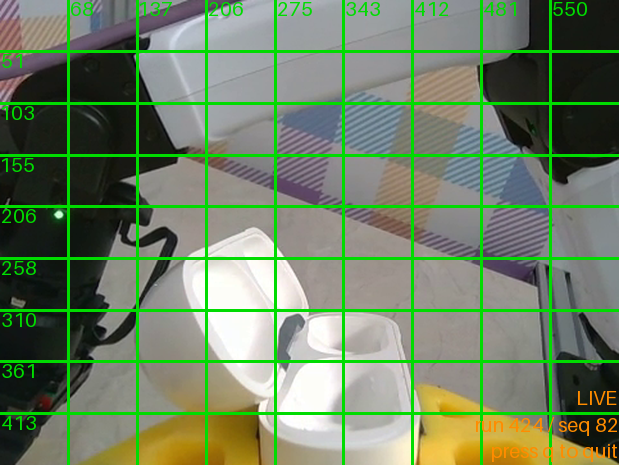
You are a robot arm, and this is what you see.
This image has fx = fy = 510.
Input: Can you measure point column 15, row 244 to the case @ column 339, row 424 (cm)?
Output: 25cm
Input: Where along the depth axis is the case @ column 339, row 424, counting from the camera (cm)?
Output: 7cm
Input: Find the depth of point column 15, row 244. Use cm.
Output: 27cm
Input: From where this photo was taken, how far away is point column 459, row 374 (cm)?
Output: 50cm
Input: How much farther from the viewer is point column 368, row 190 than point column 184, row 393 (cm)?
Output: 72cm
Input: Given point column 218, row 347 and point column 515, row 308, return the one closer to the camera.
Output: Point column 218, row 347
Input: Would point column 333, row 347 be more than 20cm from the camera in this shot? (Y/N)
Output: N
